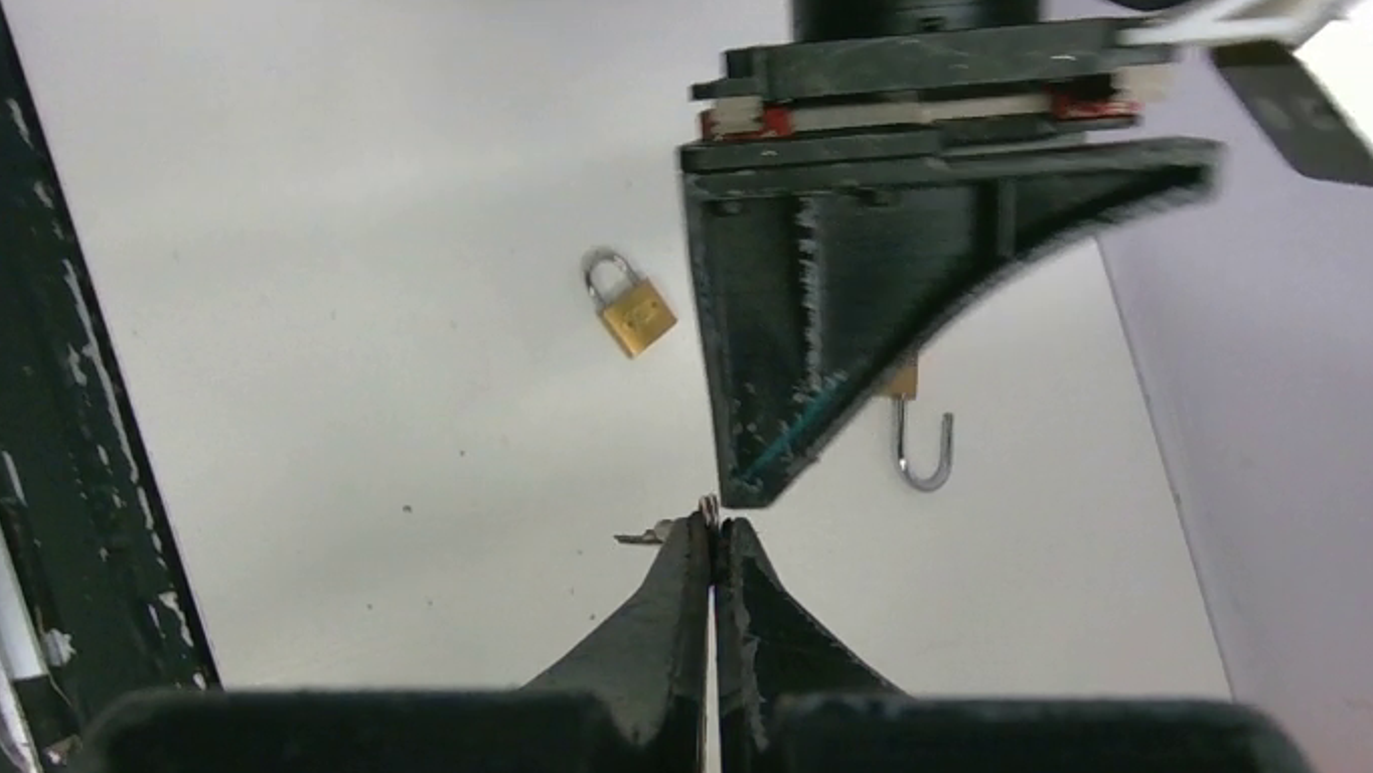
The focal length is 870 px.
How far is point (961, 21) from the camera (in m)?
0.171
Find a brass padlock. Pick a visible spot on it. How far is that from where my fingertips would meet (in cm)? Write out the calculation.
Where the fingertips would meet: pixel (713, 534), depth ≈ 15.0 cm
Brass padlock: pixel (635, 313), depth ≈ 48.9 cm
Ahead = object depth - fingertip depth = 48.9 - 15.0 = 33.9 cm
Right of the fingertips ≈ -4.7 cm
Down from the fingertips ≈ -8.6 cm
Total distance = √(ahead² + right² + down²) = √(33.9² + (-4.7)² + (-8.6)²) = 35.3 cm
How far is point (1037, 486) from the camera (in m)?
0.656
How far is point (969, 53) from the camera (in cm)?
16.4
